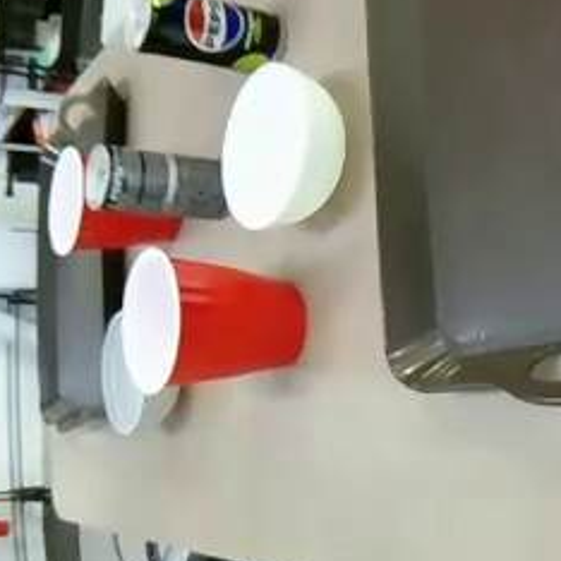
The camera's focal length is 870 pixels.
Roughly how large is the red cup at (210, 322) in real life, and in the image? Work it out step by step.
Physical size ≈ 13.2 cm
Edge pixels: (123, 322), (305, 322)
Apparent size = 305 - 123 = 182 px
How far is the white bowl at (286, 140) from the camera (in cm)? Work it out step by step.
Physical size ≈ 10.7 cm
Edge pixels: (282, 63), (282, 224)
Apparent size = 224 - 63 = 161 px
Distance from the camera = focal length × physical size / apparent size = 870 × 10.7 / 161 = 57.8 cm
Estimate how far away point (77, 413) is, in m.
0.99
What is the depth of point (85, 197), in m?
0.68
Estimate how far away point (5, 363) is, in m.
3.80
